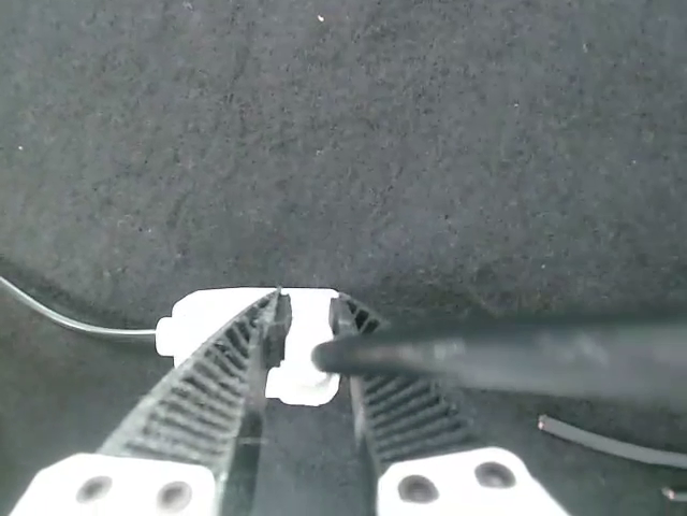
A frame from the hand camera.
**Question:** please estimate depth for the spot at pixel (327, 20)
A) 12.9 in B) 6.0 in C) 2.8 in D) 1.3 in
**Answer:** B

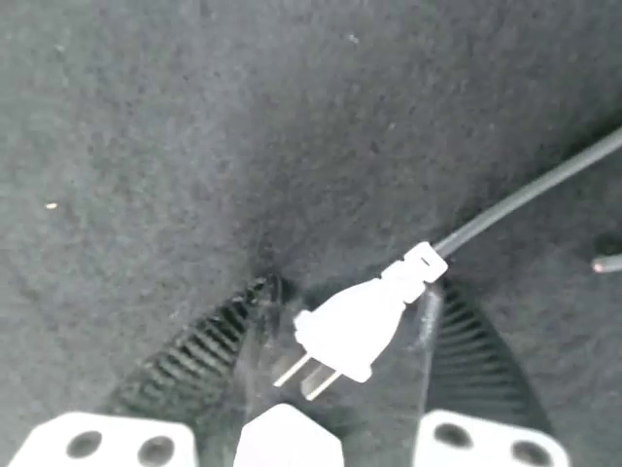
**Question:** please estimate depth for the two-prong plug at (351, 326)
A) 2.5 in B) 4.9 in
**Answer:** B

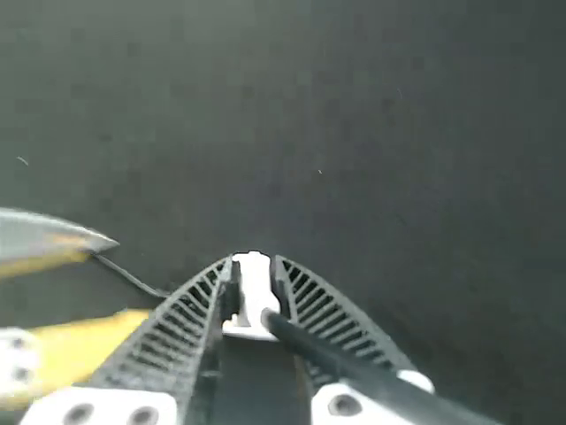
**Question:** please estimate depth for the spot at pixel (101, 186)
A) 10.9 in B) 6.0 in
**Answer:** A

